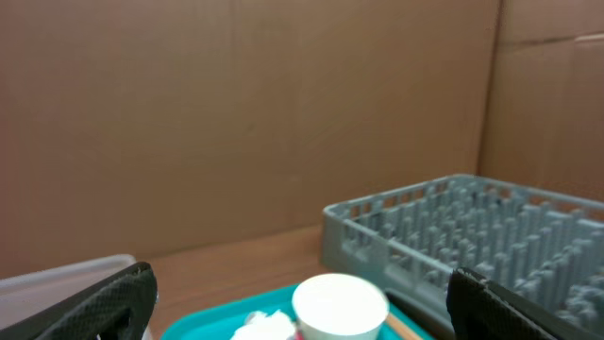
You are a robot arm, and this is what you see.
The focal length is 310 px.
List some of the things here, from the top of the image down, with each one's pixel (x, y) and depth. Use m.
- gray plastic dish rack: [546, 247], 0.591 m
- white plastic bin: [23, 297], 0.336 m
- white round cup: [326, 306], 0.388 m
- teal tray: [217, 323], 0.414 m

